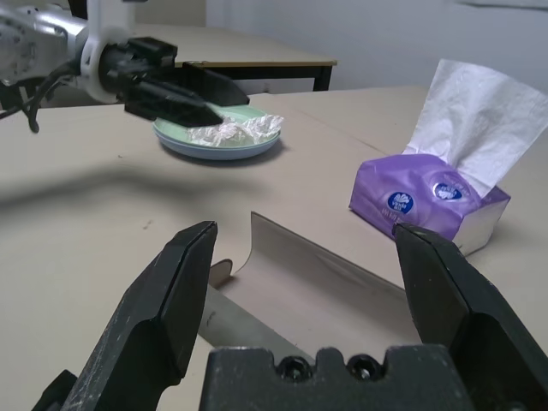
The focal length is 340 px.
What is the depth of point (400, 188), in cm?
32.9
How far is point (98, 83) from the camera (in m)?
0.295
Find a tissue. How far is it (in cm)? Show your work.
Position in the image: (258, 130)
Opposite edges: (188, 133), (280, 129)
Apparent span = sqrt((280 - 188)^2 + (133 - 129)^2) = 92 px
Physical span ≈ 13.2 cm
Depth = focal length * physical span / apparent span = 340 * 13.2 / 92 = 48.8 cm
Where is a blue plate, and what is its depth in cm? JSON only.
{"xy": [211, 153], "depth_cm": 44.0}
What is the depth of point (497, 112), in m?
0.307
